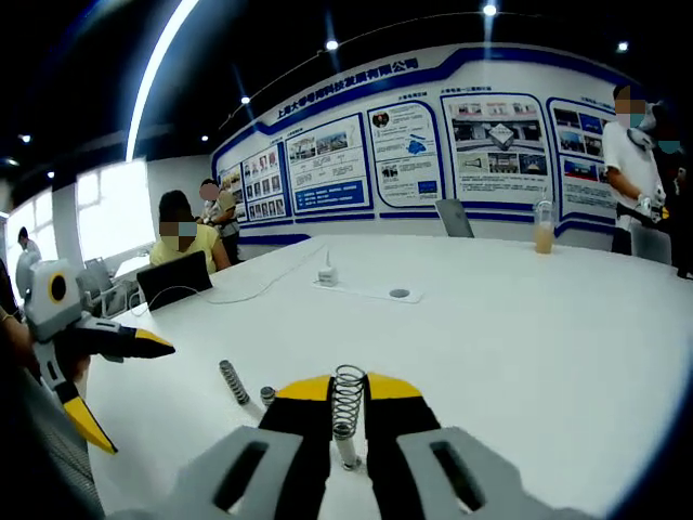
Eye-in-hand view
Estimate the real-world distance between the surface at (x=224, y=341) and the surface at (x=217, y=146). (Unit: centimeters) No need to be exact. About 494 cm.
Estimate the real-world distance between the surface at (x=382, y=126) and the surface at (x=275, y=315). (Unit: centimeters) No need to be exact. About 219 cm.
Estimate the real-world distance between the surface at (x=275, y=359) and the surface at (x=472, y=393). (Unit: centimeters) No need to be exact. About 25 cm.
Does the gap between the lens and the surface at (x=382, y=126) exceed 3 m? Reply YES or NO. NO.
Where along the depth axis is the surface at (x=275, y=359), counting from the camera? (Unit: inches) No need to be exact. About 11 in.
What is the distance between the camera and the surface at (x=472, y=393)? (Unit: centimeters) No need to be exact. About 18 cm.
